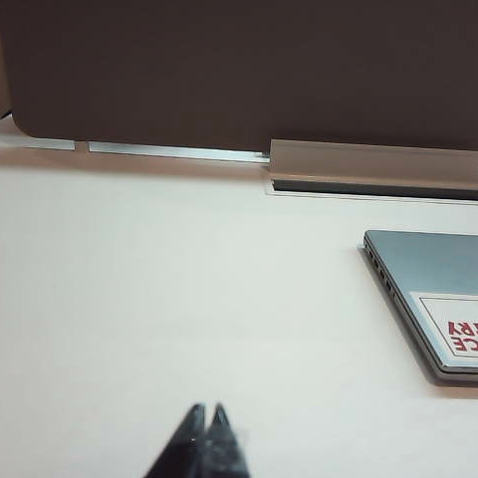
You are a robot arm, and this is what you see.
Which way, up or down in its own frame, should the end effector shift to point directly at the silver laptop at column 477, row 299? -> down
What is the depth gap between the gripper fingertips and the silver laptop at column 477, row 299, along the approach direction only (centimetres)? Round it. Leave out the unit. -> 27
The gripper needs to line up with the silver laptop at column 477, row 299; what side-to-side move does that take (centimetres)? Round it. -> 21 right
